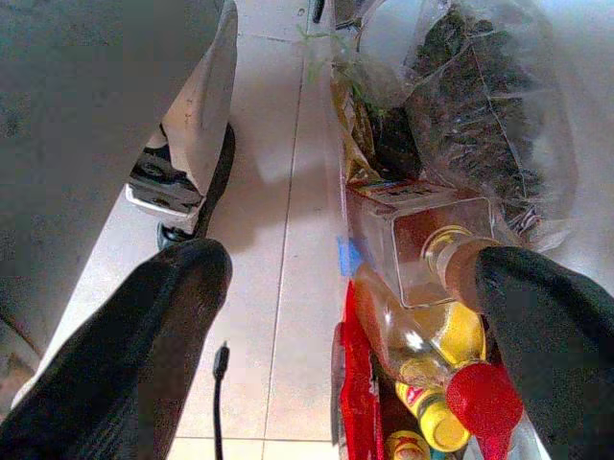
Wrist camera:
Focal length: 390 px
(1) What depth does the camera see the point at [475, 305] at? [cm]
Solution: 10.5
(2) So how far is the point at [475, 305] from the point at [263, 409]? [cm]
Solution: 62.8
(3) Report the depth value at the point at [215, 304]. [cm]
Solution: 9.4
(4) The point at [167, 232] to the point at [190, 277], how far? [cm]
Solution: 50.9
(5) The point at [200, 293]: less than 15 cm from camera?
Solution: Yes
